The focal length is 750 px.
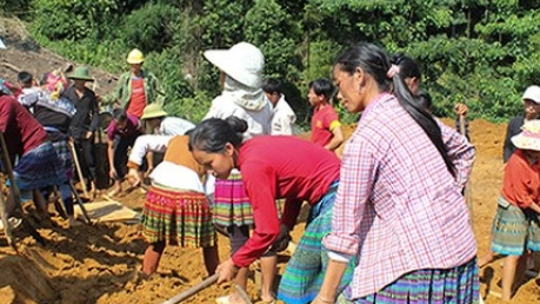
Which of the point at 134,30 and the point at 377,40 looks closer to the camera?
the point at 377,40

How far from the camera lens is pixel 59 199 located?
7.80m

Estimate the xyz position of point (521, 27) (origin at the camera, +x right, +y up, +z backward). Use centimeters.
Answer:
(607, 299, -1839)

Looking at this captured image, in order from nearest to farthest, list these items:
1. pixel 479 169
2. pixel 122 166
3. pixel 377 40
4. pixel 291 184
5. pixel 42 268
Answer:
pixel 291 184
pixel 42 268
pixel 122 166
pixel 479 169
pixel 377 40

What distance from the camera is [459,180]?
149 inches

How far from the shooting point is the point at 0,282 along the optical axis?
475cm

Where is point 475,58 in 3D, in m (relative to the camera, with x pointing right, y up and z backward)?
(5.11, 2.32, -18.90)

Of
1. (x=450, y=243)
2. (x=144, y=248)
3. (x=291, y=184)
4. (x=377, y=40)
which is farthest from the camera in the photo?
(x=377, y=40)

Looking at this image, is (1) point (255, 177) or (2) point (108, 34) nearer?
(1) point (255, 177)

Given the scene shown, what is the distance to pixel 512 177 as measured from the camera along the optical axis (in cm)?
620

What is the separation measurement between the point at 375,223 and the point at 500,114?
14895 mm

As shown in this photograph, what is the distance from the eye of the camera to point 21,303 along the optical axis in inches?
187

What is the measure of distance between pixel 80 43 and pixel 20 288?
19362 mm

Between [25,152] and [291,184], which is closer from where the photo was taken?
[291,184]

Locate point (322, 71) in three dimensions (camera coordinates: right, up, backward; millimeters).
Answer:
(1444, 2202, -20699)

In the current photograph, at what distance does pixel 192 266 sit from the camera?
6747 mm

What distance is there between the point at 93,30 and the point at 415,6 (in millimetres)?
10313

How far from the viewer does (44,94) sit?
7.83 m

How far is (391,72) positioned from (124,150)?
6.69 meters

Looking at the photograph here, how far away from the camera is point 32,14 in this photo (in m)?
24.6

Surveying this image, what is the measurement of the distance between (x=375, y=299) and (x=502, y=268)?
4.00 metres

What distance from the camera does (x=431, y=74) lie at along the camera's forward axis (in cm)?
1929

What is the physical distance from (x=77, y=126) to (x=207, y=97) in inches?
443
